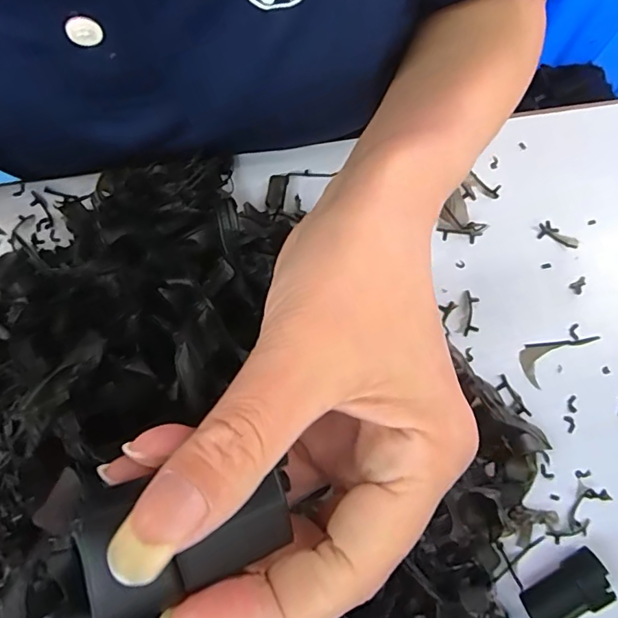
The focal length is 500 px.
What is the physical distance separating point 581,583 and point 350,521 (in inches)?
7.16

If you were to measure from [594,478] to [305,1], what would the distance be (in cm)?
26.6

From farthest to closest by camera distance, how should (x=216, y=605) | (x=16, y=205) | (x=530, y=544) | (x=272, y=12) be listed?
(x=16, y=205) > (x=530, y=544) > (x=272, y=12) > (x=216, y=605)

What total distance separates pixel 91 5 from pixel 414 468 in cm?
17.9

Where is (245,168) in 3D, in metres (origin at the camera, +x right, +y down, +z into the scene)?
(-0.037, -0.083, 0.290)

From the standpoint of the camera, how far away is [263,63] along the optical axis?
0.211 metres

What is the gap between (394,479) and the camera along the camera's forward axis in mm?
120

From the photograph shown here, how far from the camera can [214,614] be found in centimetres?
10.8

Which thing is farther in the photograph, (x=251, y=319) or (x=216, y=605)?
(x=251, y=319)

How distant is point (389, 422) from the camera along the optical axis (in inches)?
4.88

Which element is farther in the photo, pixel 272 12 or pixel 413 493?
pixel 272 12

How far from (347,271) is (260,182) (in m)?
0.181

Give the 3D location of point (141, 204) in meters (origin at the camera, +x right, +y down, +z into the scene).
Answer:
(-0.085, -0.054, 0.256)

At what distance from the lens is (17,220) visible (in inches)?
11.58

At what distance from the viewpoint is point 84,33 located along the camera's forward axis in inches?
6.98

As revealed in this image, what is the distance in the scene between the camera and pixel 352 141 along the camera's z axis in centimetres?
27.9

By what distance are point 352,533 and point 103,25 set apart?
184 millimetres

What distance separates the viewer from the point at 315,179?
11.31 inches

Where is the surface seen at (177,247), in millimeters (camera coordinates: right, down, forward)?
(-60, -28, 230)

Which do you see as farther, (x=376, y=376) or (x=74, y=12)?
(x=74, y=12)

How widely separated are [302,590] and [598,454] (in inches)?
8.40

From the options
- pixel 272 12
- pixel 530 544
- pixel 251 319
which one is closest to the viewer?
pixel 272 12

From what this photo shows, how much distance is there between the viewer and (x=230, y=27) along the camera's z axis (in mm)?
191
